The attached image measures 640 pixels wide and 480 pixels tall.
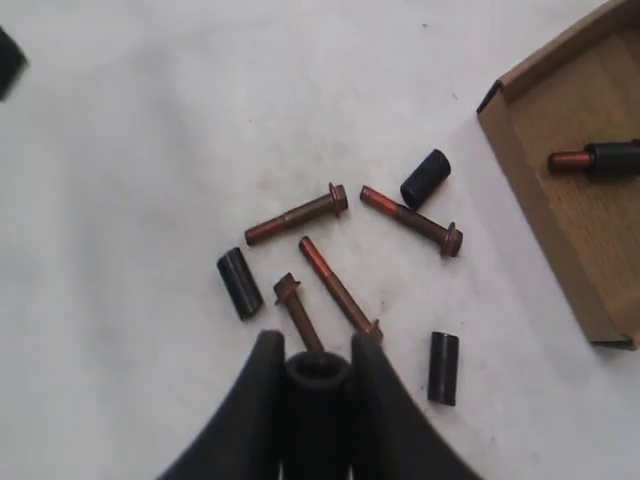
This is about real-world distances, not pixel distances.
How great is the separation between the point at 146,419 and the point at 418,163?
22.8 centimetres

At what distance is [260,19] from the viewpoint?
33.5 cm

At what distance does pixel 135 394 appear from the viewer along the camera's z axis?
29.8 cm

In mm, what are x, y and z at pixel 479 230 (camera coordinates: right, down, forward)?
(95, 8, 309)

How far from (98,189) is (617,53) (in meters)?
0.346

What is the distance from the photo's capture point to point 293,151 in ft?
1.059

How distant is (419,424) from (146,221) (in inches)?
10.51

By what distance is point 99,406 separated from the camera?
0.298 m

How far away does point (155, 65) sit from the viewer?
33.2 centimetres

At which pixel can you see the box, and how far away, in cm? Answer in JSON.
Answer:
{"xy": [561, 229], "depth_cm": 28.1}

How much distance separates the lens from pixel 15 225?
31.7 cm

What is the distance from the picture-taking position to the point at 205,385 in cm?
29.6

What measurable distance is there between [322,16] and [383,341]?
0.215 metres

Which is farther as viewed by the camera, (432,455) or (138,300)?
(138,300)

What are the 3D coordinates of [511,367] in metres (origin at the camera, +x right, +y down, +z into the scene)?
(0.109, 0.089, 0.294)

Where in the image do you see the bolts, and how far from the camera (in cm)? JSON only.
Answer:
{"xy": [334, 284], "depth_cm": 29.8}

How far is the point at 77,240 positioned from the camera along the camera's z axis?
315 millimetres
